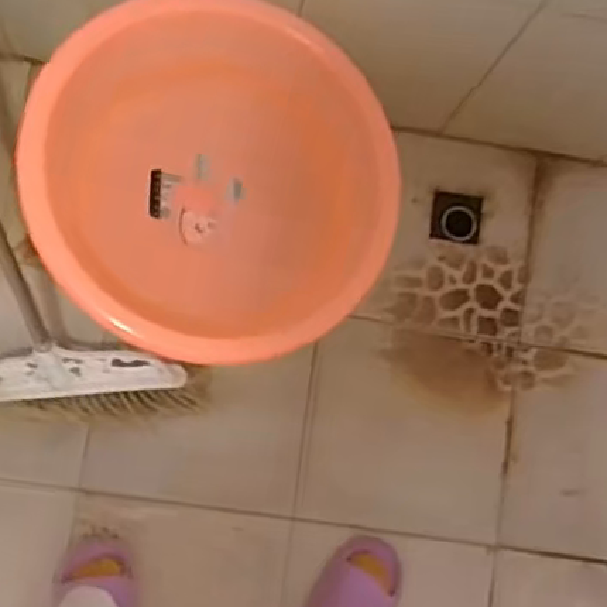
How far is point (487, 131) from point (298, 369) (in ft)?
1.352

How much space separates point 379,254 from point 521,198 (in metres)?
0.494

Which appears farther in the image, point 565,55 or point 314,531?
point 314,531

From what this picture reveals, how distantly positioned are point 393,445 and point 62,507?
448 mm

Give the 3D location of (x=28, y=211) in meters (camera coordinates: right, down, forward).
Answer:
(-0.243, -0.082, 0.820)

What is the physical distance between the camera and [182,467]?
1200mm

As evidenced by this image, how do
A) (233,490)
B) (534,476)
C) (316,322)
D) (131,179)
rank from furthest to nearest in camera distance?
(534,476), (233,490), (131,179), (316,322)

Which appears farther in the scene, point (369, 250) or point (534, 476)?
point (534, 476)

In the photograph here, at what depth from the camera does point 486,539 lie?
48.85 inches

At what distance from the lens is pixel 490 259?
130.6 cm

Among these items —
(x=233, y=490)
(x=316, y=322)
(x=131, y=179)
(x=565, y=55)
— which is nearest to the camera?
(x=316, y=322)

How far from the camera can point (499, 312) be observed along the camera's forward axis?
130.8 cm

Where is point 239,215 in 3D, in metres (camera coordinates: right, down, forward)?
(-0.066, -0.091, 0.959)

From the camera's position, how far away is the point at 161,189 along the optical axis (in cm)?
96.0

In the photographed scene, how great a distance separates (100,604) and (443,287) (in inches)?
28.08

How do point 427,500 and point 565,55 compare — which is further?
point 427,500

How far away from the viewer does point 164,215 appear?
955 mm

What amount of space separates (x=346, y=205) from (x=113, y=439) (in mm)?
472

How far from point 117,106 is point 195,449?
466mm

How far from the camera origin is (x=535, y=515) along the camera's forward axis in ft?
4.548

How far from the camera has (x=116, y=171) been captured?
95.4 cm

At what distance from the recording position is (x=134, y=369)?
3.756 ft

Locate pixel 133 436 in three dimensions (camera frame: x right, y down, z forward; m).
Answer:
(-0.221, 0.173, 1.190)
